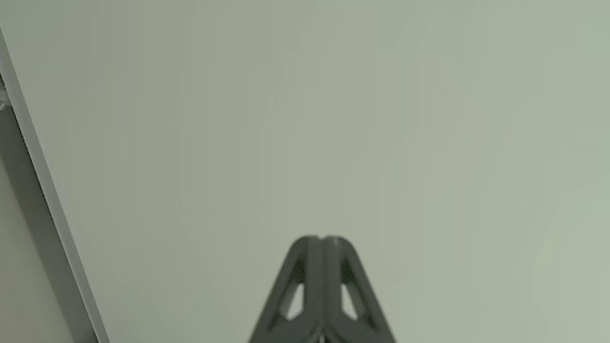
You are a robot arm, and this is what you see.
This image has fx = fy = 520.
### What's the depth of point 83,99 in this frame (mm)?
around 613 mm

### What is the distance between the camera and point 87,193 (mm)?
around 674 mm

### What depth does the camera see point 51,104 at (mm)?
around 621 mm

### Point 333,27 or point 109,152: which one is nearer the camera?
point 333,27

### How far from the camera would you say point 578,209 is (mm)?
around 613 mm

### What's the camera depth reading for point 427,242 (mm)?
around 663 mm

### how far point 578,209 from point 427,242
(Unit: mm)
around 180 mm

